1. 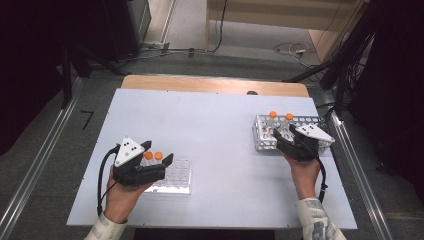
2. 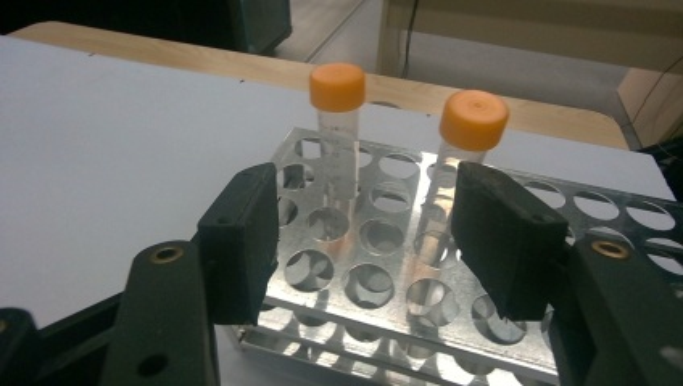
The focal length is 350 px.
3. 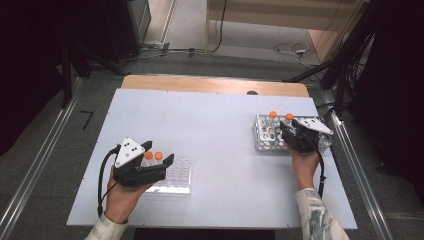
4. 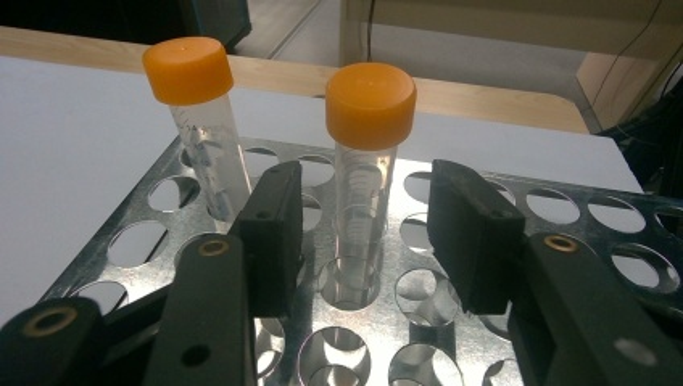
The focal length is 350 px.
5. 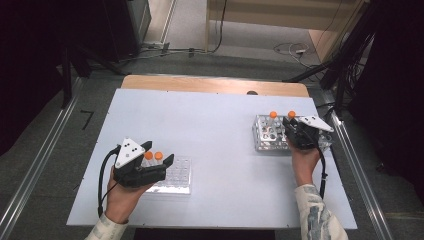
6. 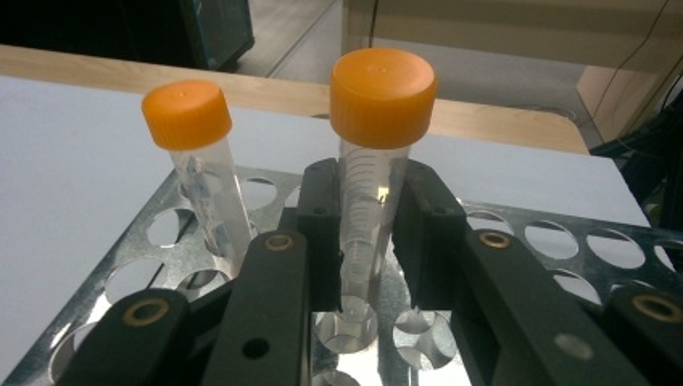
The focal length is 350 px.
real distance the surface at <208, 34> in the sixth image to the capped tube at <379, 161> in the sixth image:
1.670 m.
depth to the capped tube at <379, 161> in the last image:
0.066 m.
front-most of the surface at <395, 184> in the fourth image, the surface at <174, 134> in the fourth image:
The surface at <395, 184> in the fourth image.
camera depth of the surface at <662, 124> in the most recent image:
0.994 m.
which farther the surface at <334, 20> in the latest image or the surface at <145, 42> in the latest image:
The surface at <334, 20> in the latest image.
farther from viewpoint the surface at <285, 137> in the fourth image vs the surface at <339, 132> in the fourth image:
The surface at <285, 137> in the fourth image.
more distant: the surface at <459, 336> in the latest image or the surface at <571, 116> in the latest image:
The surface at <571, 116> in the latest image.
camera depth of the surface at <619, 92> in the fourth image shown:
1.389 m.
